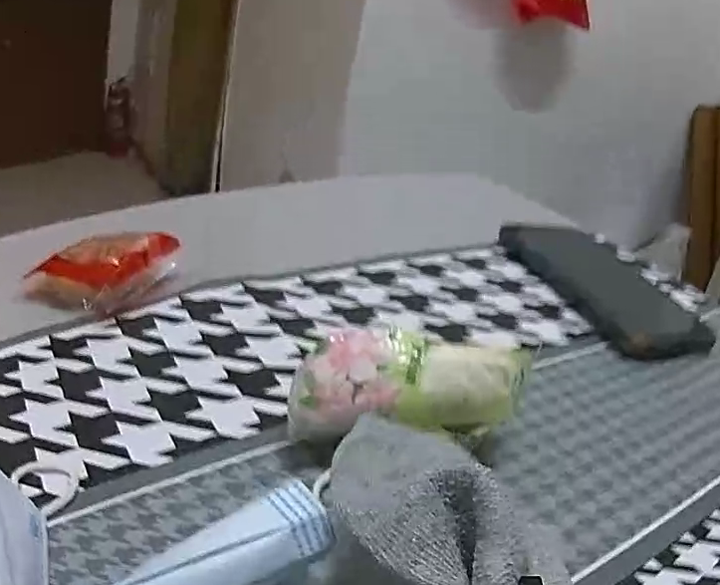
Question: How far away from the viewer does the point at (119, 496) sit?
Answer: Approximately 19.6cm.

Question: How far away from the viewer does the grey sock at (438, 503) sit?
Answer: Approximately 12.3cm.

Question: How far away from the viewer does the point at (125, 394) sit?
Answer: Approximately 24.8cm.

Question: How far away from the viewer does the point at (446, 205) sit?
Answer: Approximately 50.3cm.

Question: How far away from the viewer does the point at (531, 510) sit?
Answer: Approximately 20.4cm.

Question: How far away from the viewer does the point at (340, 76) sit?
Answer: Approximately 134.6cm.

